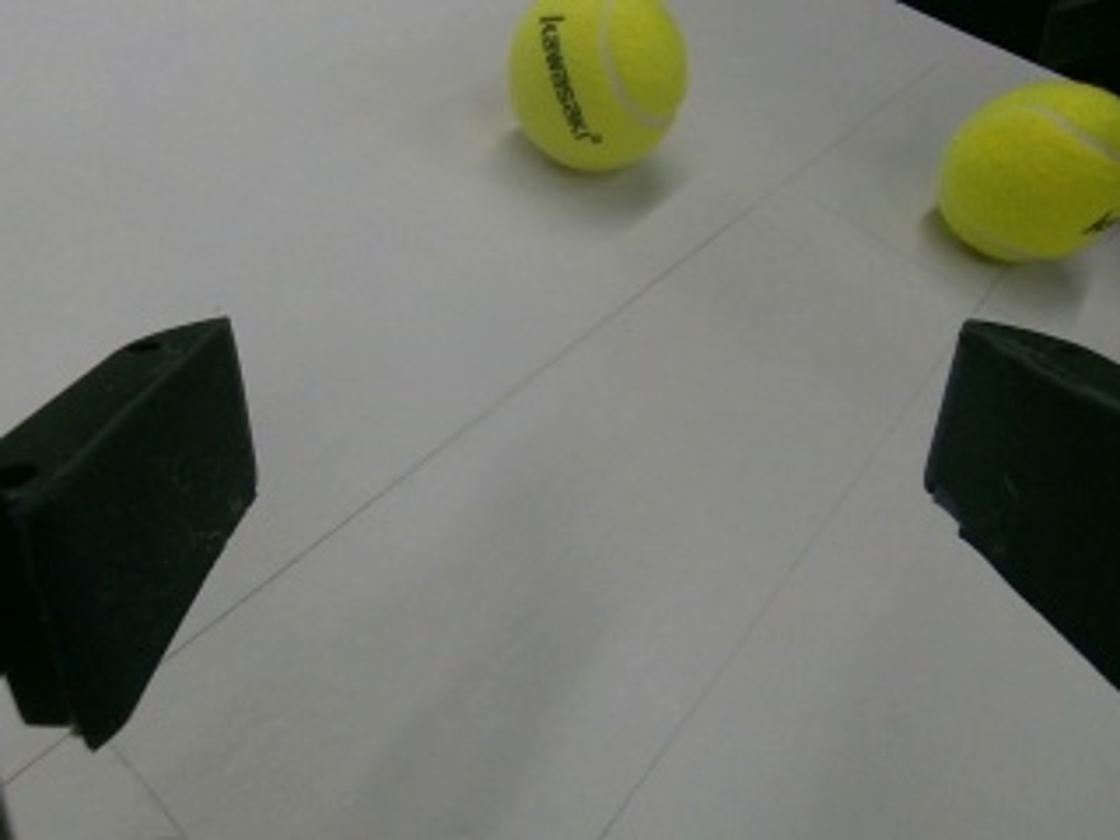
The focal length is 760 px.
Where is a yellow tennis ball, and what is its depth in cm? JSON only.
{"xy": [596, 47], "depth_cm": 25.1}
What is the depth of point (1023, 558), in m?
0.080
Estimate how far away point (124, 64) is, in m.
0.287
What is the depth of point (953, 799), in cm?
17.1
